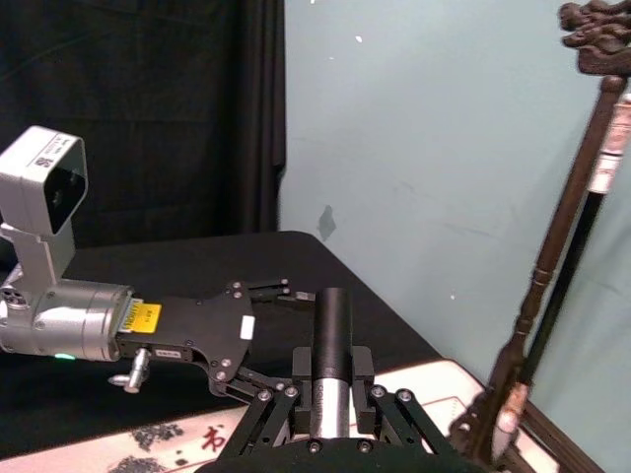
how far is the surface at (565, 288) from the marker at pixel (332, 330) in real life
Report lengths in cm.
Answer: Just about 15.4 cm.
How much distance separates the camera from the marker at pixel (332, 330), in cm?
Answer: Around 16.5 cm.
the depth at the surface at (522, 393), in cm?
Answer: 26.2 cm from the camera.
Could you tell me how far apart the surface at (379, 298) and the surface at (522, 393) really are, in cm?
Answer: About 34.5 cm, straight-line.
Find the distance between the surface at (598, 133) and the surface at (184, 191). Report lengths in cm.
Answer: Looks like 82.8 cm.
